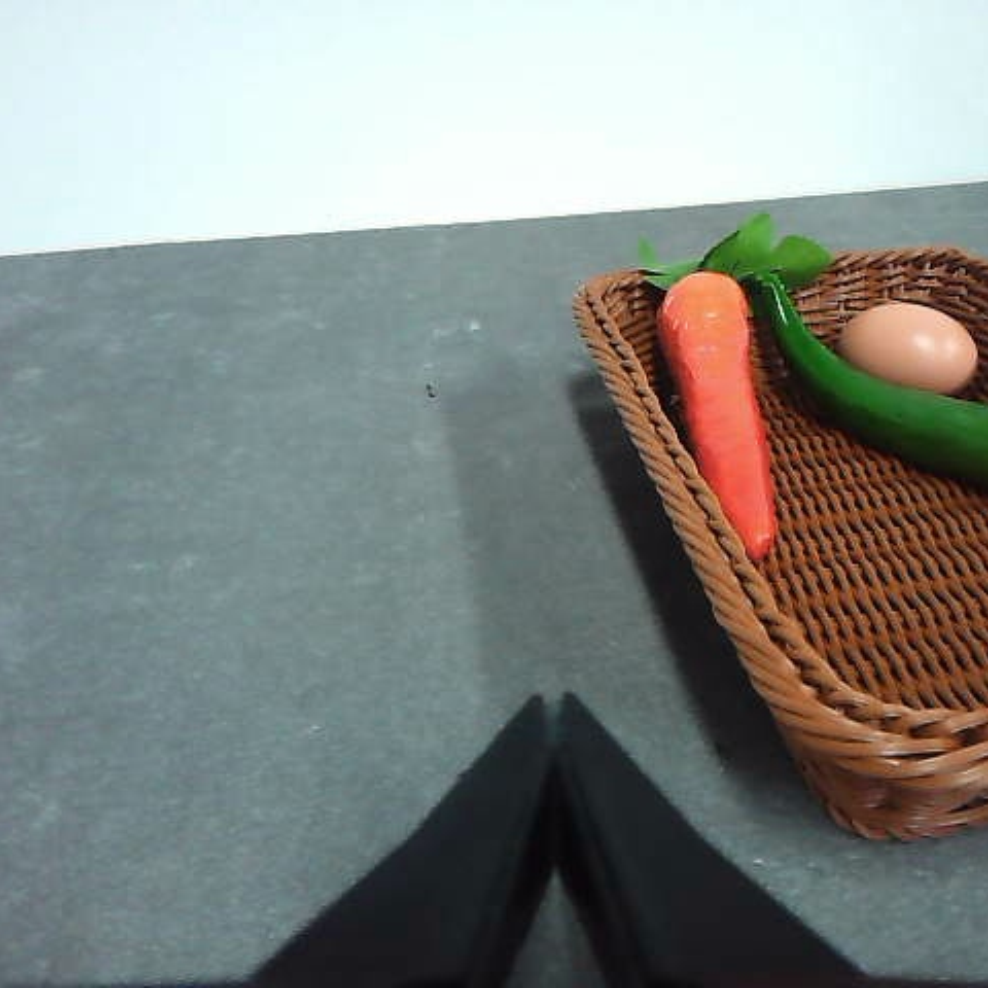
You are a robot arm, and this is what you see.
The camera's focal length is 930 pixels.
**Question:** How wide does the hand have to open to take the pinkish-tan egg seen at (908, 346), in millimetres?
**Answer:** I'd say 58 millimetres.

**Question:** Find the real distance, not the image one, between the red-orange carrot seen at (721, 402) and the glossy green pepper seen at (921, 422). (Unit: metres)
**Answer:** Around 0.083 metres, point to point.

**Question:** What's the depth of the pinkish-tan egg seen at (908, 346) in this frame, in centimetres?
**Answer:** That's 40.5 centimetres.

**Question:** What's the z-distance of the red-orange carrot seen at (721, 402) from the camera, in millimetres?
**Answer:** I'd estimate 357 millimetres.

